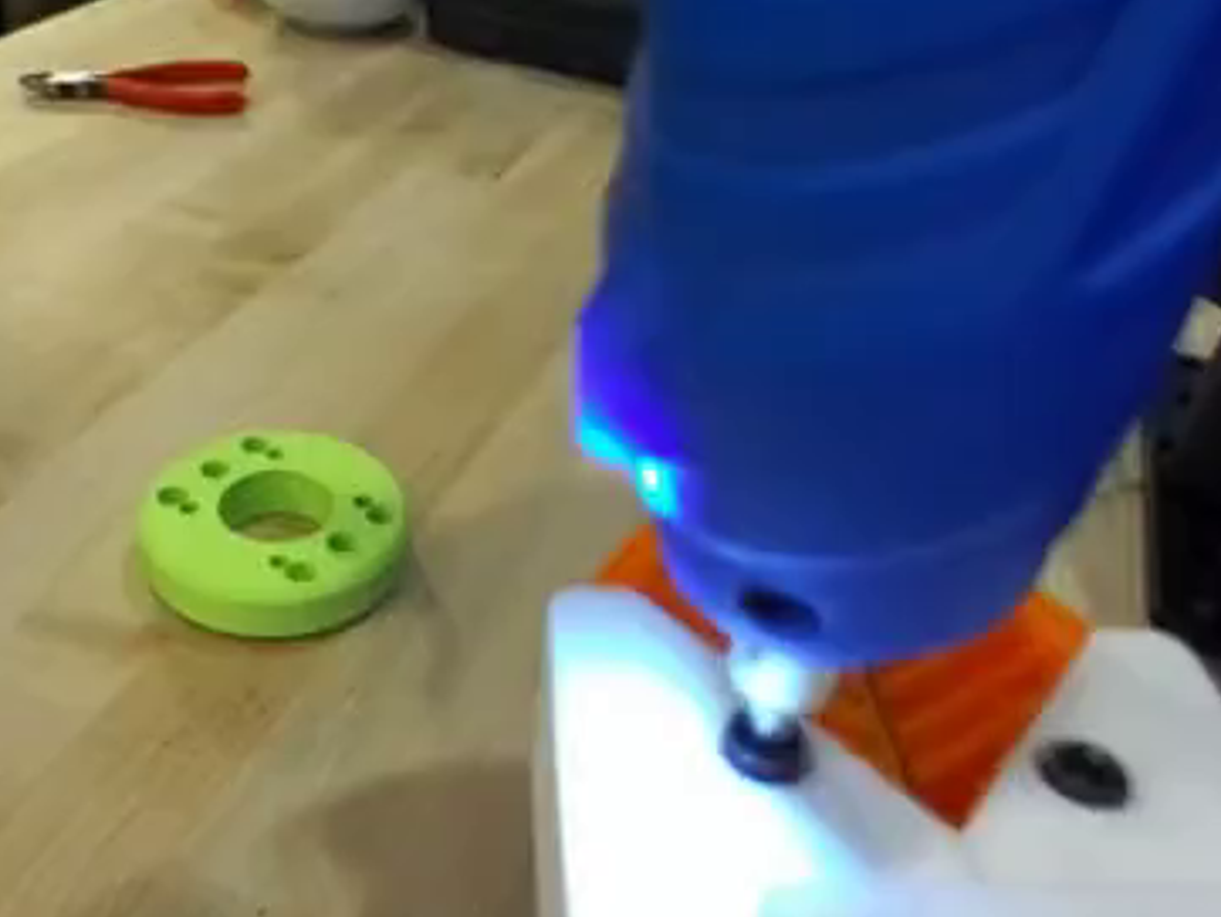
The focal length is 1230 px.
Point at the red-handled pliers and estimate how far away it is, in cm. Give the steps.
Pixel: (197, 89)
Edges: (21, 87), (241, 87)
Apparent size = 241 - 21 = 220 px
Real size ~ 12.8 cm
Distance = focal length * real size / apparent size = 1230 * 12.8 / 220 = 71.6 cm
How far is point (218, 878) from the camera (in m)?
0.318
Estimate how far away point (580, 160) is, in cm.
71.8
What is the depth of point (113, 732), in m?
0.353
